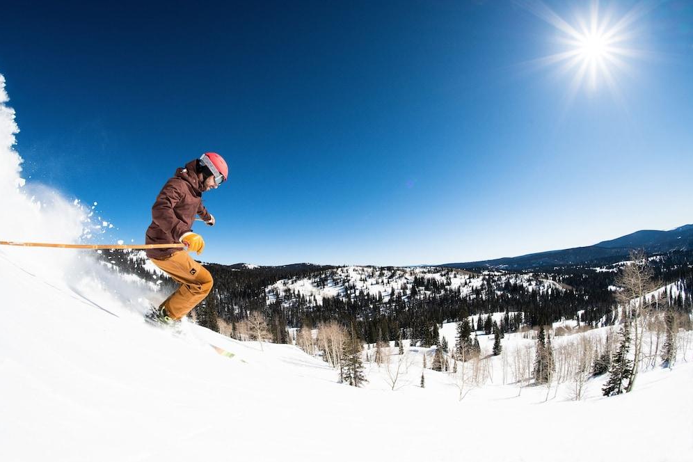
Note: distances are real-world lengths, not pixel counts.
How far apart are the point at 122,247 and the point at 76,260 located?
27.1 ft

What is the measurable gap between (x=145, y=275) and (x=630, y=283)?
316 feet

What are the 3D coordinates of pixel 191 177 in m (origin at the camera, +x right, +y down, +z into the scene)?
(-3.00, -1.04, 5.33)

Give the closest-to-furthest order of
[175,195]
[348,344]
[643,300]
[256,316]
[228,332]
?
[175,195], [643,300], [348,344], [256,316], [228,332]

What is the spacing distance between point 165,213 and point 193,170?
1019 millimetres

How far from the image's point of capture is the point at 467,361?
245 feet

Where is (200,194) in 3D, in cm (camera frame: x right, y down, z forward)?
(-298, -74, 562)

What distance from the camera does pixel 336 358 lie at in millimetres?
54517

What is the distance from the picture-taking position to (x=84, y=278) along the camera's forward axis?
30.0ft

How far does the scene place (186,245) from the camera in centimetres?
530

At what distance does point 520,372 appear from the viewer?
6554 centimetres

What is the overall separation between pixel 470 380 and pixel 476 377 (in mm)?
3684

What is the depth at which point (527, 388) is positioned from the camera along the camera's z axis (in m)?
54.7

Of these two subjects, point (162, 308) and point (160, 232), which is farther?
point (162, 308)

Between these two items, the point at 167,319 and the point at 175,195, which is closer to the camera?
the point at 175,195

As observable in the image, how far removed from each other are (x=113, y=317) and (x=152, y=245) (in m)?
1.40

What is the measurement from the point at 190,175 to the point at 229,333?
269 feet

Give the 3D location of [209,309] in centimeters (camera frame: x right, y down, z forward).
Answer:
(-3417, 1943, 6840)

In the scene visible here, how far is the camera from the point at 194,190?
5423 millimetres

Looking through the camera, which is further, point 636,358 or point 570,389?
point 570,389

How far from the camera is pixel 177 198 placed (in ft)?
16.3

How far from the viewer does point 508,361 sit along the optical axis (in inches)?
3135

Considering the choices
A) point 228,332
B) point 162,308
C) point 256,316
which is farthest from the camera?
point 228,332
